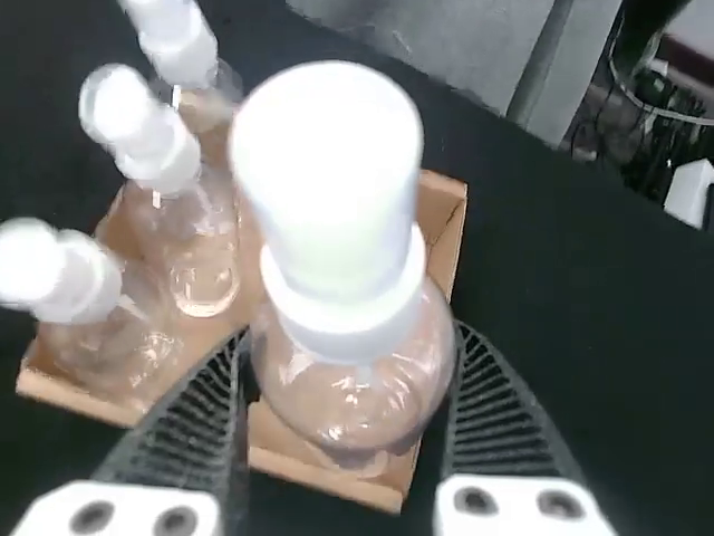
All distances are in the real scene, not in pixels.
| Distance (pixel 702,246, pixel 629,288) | 0.062m |
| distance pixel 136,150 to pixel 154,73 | 0.196m |
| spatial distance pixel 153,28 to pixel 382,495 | 0.186m |
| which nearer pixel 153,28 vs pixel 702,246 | pixel 153,28 |
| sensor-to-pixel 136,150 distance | 0.152m |
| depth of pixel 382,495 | 0.188m |
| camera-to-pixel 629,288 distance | 0.292m |
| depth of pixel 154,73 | 0.319m |
